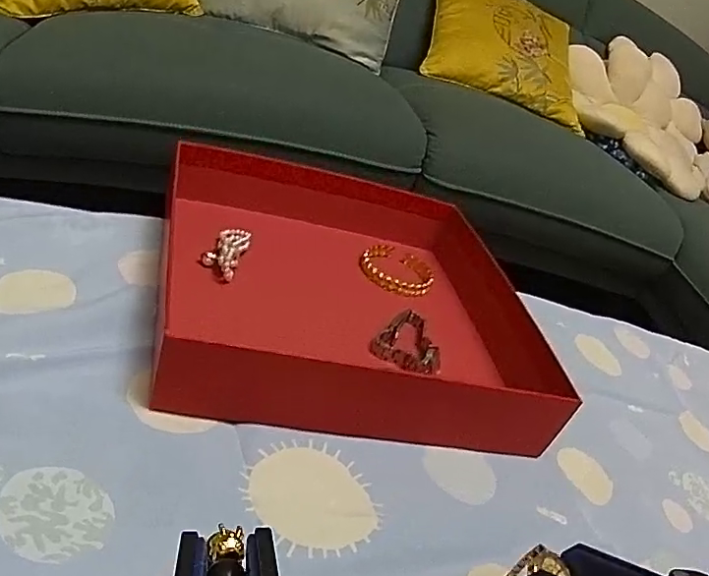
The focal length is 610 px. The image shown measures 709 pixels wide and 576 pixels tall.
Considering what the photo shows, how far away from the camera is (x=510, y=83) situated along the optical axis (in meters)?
1.331

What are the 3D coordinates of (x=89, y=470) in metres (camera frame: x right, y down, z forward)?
(-0.114, 0.077, 0.237)

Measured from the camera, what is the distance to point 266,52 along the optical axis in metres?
1.032

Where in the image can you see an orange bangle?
(396, 270)

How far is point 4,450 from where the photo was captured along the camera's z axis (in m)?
0.227

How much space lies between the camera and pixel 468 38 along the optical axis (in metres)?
1.323

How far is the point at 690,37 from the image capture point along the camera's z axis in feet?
6.086

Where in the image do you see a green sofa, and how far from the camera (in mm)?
(32, 67), 781 mm

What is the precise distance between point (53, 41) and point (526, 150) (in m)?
0.847

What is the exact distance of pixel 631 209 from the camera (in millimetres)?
1201

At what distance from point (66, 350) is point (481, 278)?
304mm

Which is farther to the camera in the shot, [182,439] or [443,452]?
[443,452]

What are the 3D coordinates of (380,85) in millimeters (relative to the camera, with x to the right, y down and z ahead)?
(59, -381, 1103)

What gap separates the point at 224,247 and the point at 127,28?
0.749 m

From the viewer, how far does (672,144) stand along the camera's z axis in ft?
5.163

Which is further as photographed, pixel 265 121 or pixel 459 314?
pixel 265 121

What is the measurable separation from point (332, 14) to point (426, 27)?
0.947ft

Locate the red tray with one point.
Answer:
(332, 416)

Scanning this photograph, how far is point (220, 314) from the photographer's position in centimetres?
36.2

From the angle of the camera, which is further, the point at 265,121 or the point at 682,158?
the point at 682,158
